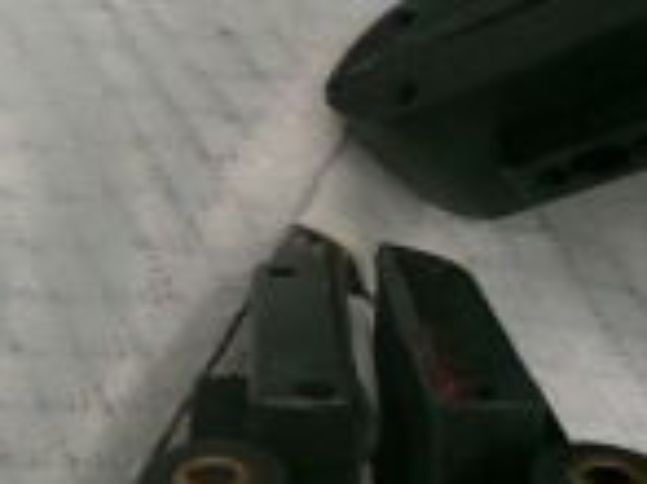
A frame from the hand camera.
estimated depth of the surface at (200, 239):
11.3 centimetres
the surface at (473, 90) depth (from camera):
9.7 centimetres
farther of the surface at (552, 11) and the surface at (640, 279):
The surface at (640, 279)
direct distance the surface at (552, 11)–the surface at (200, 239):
4.7 centimetres
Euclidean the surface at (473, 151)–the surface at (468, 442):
4.0 centimetres
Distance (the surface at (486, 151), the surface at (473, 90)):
0.9 centimetres
